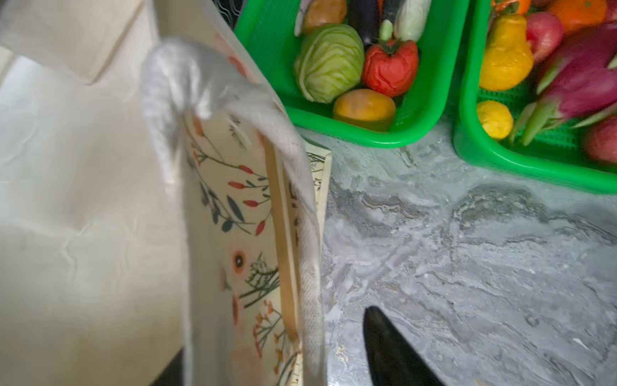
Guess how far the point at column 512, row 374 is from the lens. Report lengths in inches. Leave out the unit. 11.5
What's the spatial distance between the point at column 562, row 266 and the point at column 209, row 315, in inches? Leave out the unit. 16.7
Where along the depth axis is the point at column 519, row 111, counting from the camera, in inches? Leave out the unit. 13.2
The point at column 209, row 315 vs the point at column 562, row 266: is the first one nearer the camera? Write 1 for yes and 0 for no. 1
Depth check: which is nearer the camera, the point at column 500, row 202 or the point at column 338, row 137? point at column 338, row 137
